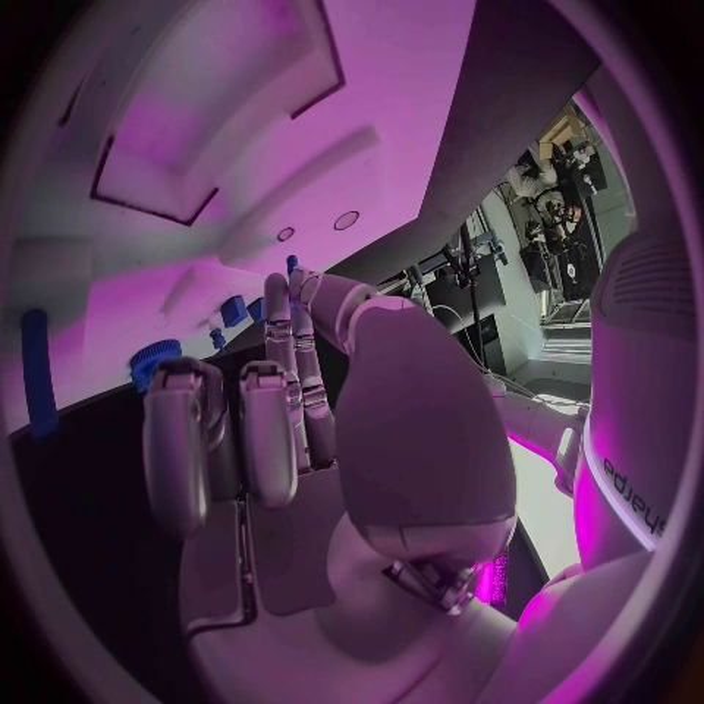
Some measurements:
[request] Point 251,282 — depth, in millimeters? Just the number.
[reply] 156
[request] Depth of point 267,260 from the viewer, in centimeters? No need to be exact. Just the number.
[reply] 14
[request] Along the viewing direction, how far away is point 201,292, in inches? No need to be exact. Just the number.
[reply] 5
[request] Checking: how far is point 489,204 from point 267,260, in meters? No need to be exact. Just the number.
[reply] 3.15
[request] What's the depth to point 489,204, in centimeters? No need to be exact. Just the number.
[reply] 200
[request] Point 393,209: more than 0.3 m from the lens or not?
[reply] No
